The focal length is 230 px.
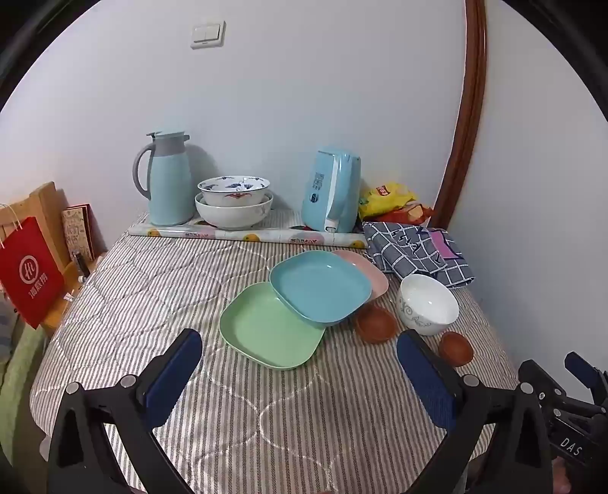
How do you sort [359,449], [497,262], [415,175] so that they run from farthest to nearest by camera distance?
[415,175]
[497,262]
[359,449]

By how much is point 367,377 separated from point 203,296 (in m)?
0.29

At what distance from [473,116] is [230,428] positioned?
0.95 metres

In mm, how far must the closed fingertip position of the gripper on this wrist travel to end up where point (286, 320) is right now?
225

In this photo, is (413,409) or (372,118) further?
(372,118)

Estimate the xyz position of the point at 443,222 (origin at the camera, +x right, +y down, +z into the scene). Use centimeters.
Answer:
(51.3, -14.9, 71.7)

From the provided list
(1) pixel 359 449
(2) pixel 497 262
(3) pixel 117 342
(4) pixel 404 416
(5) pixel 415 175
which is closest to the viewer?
(1) pixel 359 449

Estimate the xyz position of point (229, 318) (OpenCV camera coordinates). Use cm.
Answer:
(-10.5, 8.0, 32.8)

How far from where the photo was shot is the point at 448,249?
514 millimetres

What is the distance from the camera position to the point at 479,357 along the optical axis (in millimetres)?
320

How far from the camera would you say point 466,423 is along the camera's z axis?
4.5 cm

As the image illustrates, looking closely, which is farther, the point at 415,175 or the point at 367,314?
the point at 415,175

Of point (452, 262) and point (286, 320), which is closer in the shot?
point (286, 320)

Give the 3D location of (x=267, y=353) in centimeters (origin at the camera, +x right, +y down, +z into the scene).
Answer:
(-4.5, 12.3, 30.5)

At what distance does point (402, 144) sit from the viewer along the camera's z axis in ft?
1.96

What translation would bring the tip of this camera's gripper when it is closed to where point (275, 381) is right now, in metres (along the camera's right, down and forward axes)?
(-0.032, 0.117, 0.145)

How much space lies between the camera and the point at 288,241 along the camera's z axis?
0.52 m

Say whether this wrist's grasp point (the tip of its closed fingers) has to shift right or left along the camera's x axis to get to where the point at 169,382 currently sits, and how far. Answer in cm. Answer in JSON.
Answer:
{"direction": "left", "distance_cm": 5.0}

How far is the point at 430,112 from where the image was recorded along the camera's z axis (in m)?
0.53

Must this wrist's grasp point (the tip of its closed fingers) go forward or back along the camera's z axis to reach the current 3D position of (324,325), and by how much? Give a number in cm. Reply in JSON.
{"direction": "forward", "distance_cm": 17.2}

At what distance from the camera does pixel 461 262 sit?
488mm

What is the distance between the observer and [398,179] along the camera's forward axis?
665 mm

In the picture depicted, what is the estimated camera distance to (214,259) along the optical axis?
457 mm

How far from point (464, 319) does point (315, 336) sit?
0.34 m

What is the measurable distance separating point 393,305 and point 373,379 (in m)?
0.17

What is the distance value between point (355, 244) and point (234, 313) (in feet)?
1.07

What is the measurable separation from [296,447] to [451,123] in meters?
0.90
